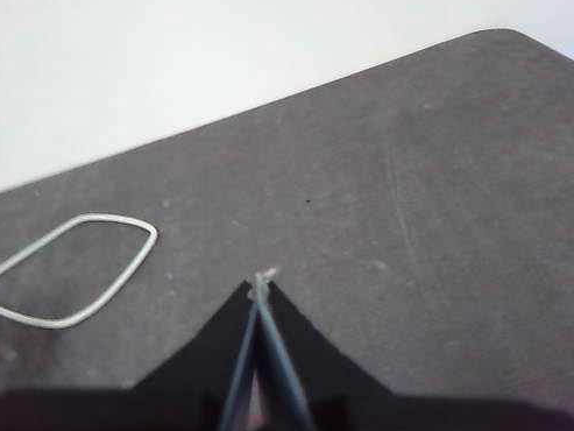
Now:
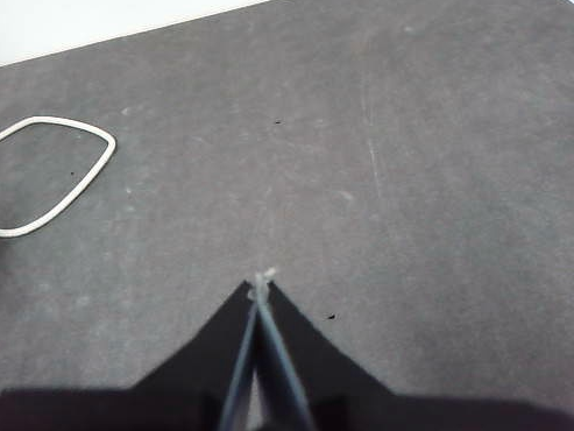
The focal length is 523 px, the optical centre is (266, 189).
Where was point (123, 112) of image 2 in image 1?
[164, 204]
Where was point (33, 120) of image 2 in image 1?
[83, 219]
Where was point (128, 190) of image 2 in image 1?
[170, 276]
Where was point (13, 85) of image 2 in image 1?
[65, 189]
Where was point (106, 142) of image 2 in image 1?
[149, 233]
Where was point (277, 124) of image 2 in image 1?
[308, 202]
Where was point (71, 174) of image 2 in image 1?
[117, 265]
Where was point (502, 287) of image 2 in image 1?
[547, 345]
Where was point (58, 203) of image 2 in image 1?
[105, 292]
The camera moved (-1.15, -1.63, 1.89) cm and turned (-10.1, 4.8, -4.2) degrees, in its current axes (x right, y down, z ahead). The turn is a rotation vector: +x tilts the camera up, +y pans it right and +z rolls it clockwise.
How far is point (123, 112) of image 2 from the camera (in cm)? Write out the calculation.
Match in image 1: (164, 204)
Lens distortion: small
With the camera's turn undone = (164, 204) rotated by (10.1, -4.8, 4.2) degrees = (119, 101)
Disparity in y = 101 - 112 = -11 px
Pixels from centre = 101 - 189 = -88 px
Depth = (focal length * move down - pixels from centre * move ahead) / disparity = (523 * (-1.63) - (-88) * 1.89) / (-11) = (-852.49 - (-166.32)) / (-11) = -686.17 / (-11) = 62.4 cm
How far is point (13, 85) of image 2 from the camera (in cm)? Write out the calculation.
Match in image 1: (65, 189)
Lens distortion: small
With the camera's turn undone = (65, 189) rotated by (10.1, -4.8, 4.2) degrees = (13, 77)
Disparity in y = 77 - 85 = -8 px, too small to triangulate
Depth: about 70.5 cm
